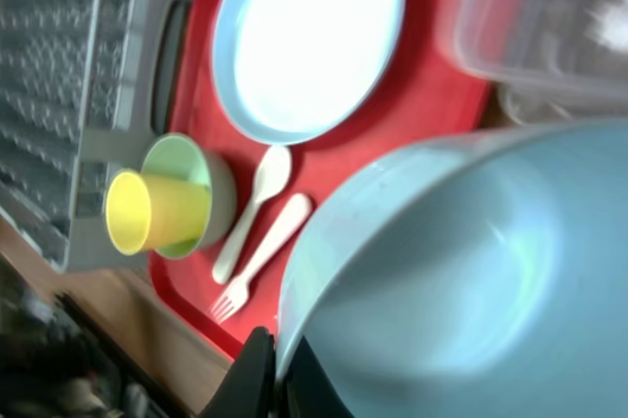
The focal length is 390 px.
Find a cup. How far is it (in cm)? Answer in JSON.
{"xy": [157, 205], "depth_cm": 32.8}
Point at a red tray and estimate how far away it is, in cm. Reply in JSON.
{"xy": [425, 103], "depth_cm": 25.8}
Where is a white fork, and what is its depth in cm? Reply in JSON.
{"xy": [296, 211], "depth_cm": 32.1}
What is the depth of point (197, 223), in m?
0.361
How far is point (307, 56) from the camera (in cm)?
31.4
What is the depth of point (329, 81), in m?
0.299
